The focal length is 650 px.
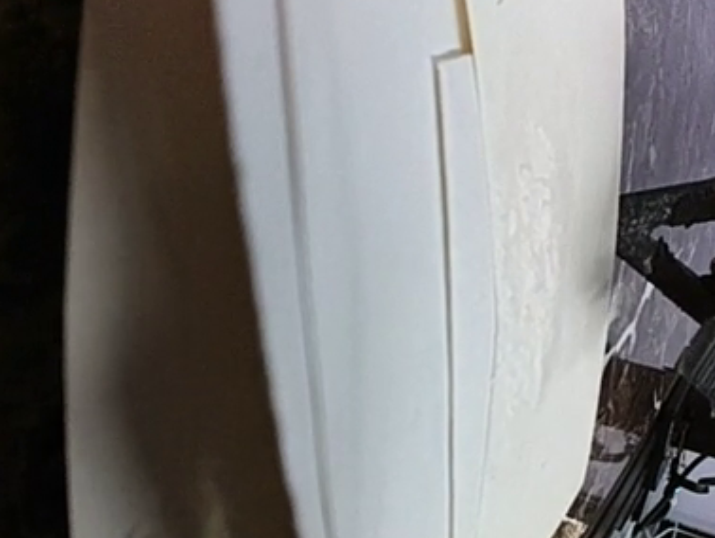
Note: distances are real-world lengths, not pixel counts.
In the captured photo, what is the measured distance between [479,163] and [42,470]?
7.2cm

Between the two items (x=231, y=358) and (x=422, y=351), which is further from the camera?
(x=422, y=351)

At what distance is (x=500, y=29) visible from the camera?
0.09m

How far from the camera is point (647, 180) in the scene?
0.723 ft

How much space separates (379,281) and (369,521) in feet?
0.11

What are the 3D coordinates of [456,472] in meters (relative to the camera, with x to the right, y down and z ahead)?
(0.017, 0.035, 0.108)

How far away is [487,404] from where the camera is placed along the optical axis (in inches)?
4.50

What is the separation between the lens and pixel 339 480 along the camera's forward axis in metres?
0.07

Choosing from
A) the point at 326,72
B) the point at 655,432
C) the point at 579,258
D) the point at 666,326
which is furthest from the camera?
the point at 655,432

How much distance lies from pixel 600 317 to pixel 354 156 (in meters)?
0.13

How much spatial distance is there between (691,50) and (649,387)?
0.18m

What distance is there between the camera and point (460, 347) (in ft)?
0.33

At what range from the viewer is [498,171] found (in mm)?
101

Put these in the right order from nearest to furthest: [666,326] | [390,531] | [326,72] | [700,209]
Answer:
1. [326,72]
2. [390,531]
3. [700,209]
4. [666,326]

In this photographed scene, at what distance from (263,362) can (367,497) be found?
31mm

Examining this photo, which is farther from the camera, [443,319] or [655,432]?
[655,432]

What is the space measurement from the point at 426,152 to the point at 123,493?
0.06 metres

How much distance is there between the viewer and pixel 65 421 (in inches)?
1.94

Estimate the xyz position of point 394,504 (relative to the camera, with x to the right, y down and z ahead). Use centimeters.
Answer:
(0.5, 3.4, 8.9)

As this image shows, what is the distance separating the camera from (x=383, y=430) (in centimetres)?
8.3

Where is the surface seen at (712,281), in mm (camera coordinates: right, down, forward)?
(113, 1, 187)

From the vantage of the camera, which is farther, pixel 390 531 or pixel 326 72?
pixel 390 531

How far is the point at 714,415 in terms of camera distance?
0.47 meters
